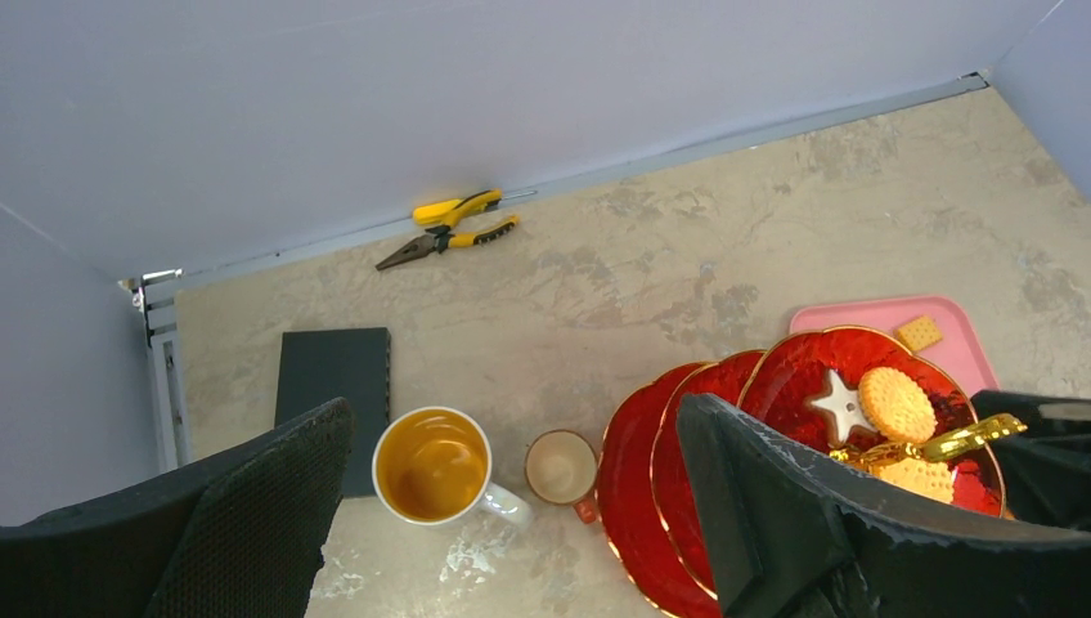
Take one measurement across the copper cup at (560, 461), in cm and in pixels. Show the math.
True size ~ 6.9 cm
Endpoints: (560, 430), (561, 505)
Size in pixels = sqrt((561 - 560)**2 + (505 - 430)**2) = 75 px
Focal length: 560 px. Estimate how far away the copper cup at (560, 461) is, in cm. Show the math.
Depth = focal length * true size / size in pixels = 560 * 6.9 / 75 = 51.5 cm
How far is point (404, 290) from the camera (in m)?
0.59
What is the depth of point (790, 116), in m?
0.74
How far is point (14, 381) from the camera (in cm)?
40.5
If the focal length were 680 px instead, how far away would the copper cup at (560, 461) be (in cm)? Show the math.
Depth = focal length * true size / size in pixels = 680 * 6.9 / 75 = 62.6 cm
